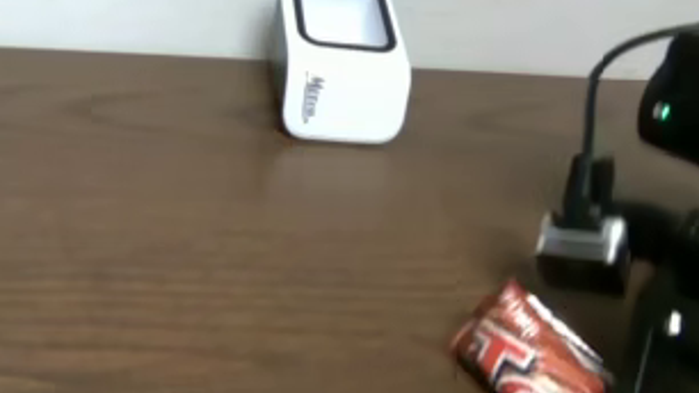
(1) Using depth, how far is pixel (403, 26) from pixel (21, 314)?
Solution: 42.5 cm
(2) closest to cam between pixel (291, 71) and pixel (403, 26)?
Solution: pixel (291, 71)
(3) i need the depth for pixel (494, 17)
Solution: 67.1 cm
(4) Please report the distance between the lens and pixel (49, 254).
Solution: 36.7 cm
